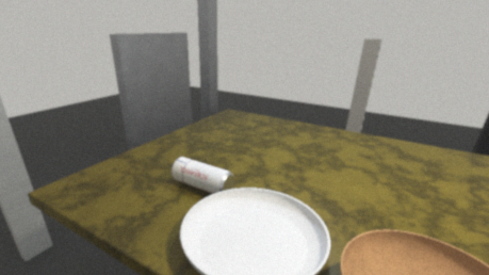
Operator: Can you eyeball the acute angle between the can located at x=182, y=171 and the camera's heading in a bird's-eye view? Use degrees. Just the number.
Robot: 62
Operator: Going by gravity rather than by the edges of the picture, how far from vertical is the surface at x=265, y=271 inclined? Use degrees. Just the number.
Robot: 90
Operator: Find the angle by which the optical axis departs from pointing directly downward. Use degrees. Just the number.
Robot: 69
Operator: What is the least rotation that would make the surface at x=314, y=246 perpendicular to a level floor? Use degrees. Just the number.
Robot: 60
